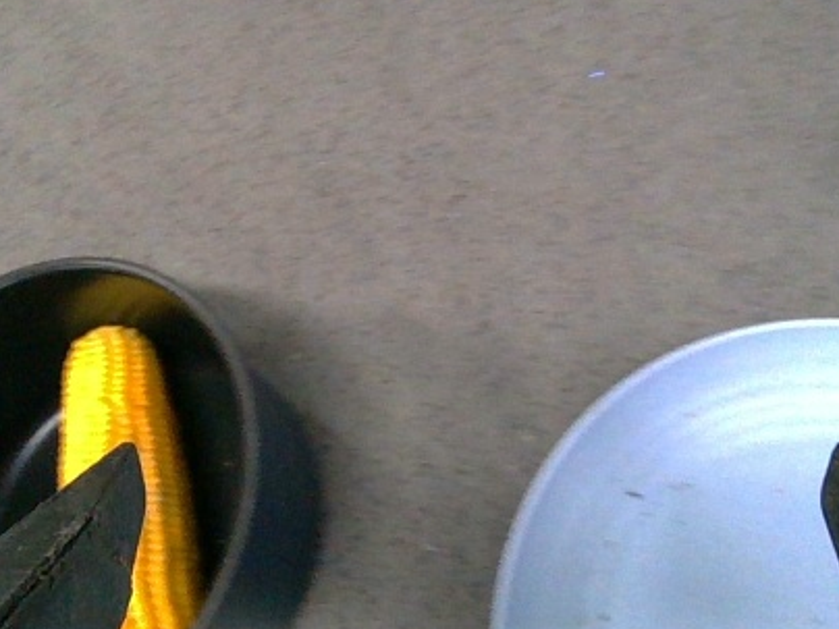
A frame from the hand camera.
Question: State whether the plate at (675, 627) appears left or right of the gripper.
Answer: Confirmed: right.

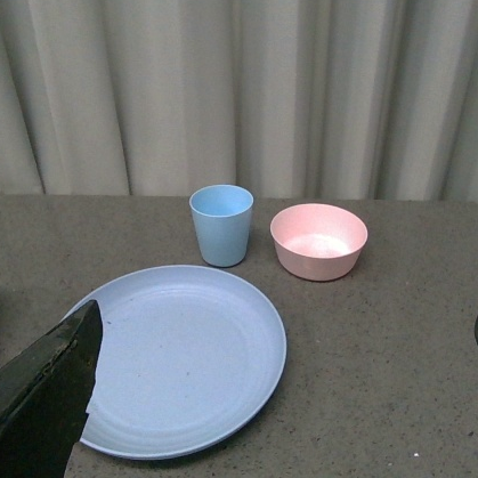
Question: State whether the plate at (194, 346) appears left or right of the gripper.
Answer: Confirmed: left.

